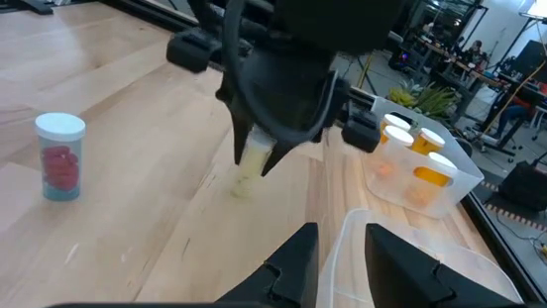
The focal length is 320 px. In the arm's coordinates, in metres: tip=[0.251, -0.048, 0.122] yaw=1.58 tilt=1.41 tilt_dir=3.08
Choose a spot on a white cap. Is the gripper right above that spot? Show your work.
White cap: pixel (60, 127)
Going straight down, the gripper lands: below the image
Gap right in the image ≈ -0.162 m
Gap up in the image ≈ 0.114 m
Image right, in the arm's axes = (cos(yaw), sin(yaw)) = (cos(1.58), sin(1.58)) = (-0.009, 1.000)
Image up, in the arm's axes = (-sin(yaw), cos(yaw)) = (-1.000, -0.009)
Move = gap right × image right + gap up × image up = -0.162 × (-0.009, 1.000) + 0.114 × (-1.000, -0.009) = (-0.113, -0.163) m
Goal = tip + move = (0.251, -0.048) + (-0.113, -0.163) = (0.138, -0.211) m
Length of the move = √((-0.113)² + (-0.163)²) = 0.198 m
Lined up (within 0.02 m)? 0.198 ≥ 0.02, so no
